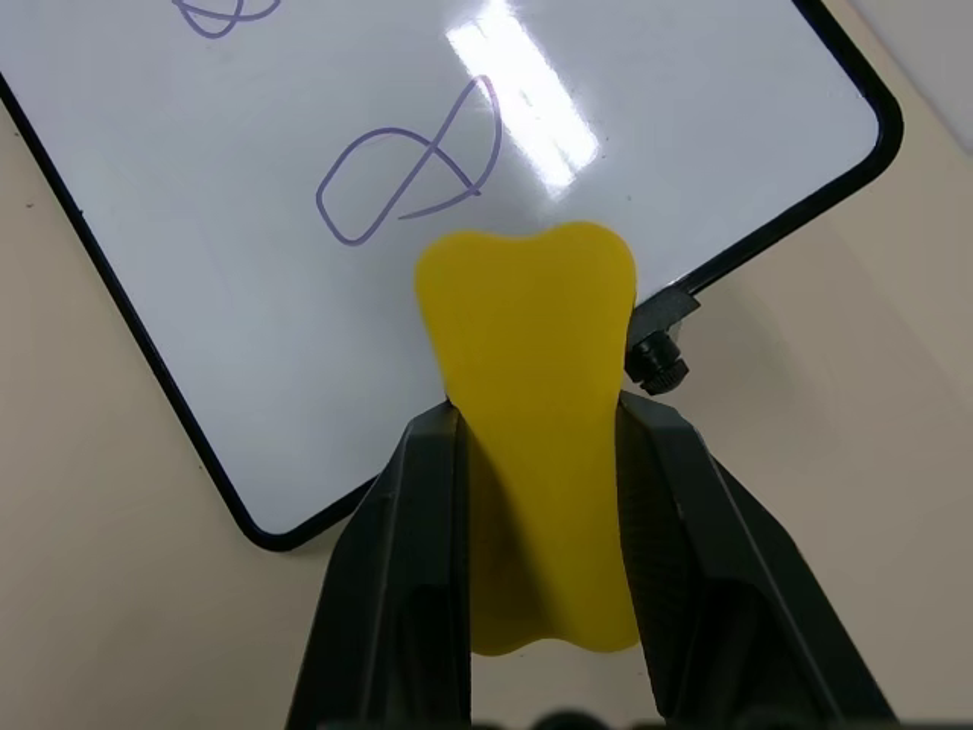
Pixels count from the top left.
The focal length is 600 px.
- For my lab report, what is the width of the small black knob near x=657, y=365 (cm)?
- 1.3 centimeters
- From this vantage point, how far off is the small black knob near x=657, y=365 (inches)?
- 5.8 inches
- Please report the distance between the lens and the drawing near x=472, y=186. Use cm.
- 16.0 centimeters
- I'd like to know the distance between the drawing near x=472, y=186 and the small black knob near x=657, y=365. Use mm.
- 67 millimeters
